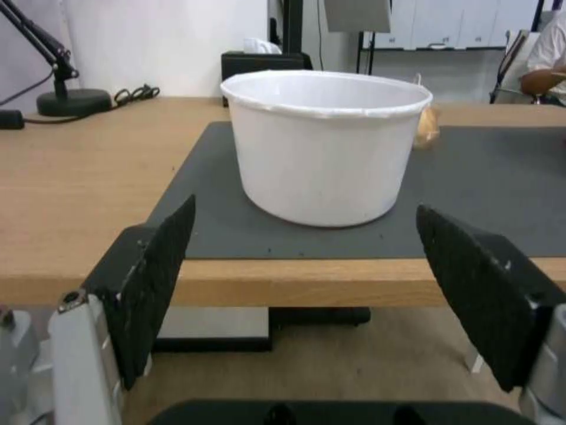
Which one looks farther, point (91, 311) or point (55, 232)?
point (55, 232)

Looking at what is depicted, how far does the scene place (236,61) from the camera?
686 mm

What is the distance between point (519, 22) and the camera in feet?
8.737

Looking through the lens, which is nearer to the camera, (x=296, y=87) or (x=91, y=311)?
(x=91, y=311)

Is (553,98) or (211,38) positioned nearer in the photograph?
(211,38)

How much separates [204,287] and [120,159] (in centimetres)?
28.0

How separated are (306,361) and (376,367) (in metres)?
0.275

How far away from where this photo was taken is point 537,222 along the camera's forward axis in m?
0.301

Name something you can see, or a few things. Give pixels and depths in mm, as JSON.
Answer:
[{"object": "bowl", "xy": [325, 144], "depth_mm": 245}]

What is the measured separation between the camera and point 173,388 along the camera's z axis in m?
1.044

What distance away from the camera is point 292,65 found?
0.700m

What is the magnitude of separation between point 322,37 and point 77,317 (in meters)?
3.016

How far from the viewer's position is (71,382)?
0.059 meters

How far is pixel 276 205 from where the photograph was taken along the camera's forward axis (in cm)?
29.1

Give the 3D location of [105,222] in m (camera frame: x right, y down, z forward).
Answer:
(-0.187, 0.007, 0.301)

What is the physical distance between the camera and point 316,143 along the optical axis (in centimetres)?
24.5

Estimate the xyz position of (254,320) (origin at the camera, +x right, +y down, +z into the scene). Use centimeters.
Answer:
(-10.8, 31.8, 113.3)

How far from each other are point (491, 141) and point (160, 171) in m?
0.576
